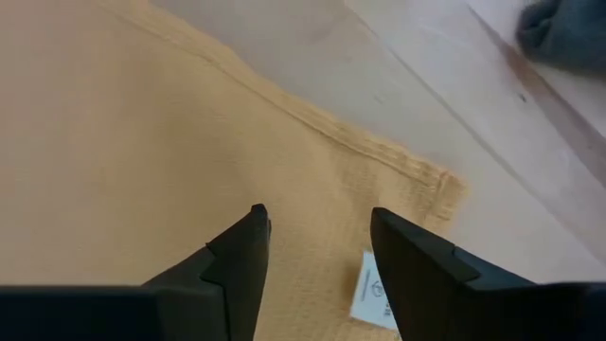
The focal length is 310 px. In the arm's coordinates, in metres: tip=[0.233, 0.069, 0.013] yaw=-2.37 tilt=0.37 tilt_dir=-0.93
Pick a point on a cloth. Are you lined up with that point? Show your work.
Cloth: pixel (312, 227)
Going straight down, the gripper lands at: (318, 210)
Error right in the image ≈ -0.003 m
Error up in the image ≈ -0.008 m
Image right, in the arm's axes = (cos(yaw), sin(yaw)) = (cos(-2.37), sin(-2.37)) = (-0.717, -0.697)
Image up, in the arm's axes = (-sin(yaw), cos(yaw)) = (0.697, -0.717)
Move = error right × image right + error up × image up = -0.003 × (-0.717, -0.697) + (-0.008) × (0.697, -0.717) = (-0.003, 0.008) m
Target = tip + move = (0.233, 0.069) + (-0.003, 0.008) = (0.230, 0.077) m
Length of the move = √((-0.003)² + 0.008²) = 0.009 m
Lined up (within 0.02 m)? 0.009 < 0.02, so yes
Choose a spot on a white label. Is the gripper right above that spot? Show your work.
White label: pixel (365, 291)
Going straight down, the gripper lands at: (318, 210)
Error right in the image ≈ 0.022 m
Error up in the image ≈ -0.039 m
Image right, in the arm's axes = (cos(yaw), sin(yaw)) = (cos(-2.37), sin(-2.37)) = (-0.717, -0.697)
Image up, in the arm's axes = (-sin(yaw), cos(yaw)) = (0.697, -0.717)
Move = error right × image right + error up × image up = 0.022 × (-0.717, -0.697) + (-0.039) × (0.697, -0.717) = (-0.043, 0.013) m
Target = tip + move = (0.233, 0.069) + (-0.043, 0.013) = (0.190, 0.082) m
Length of the move = √((-0.043)² + 0.013²) = 0.045 m
Lined up (within 0.02 m)? 0.045 ≥ 0.02, so no
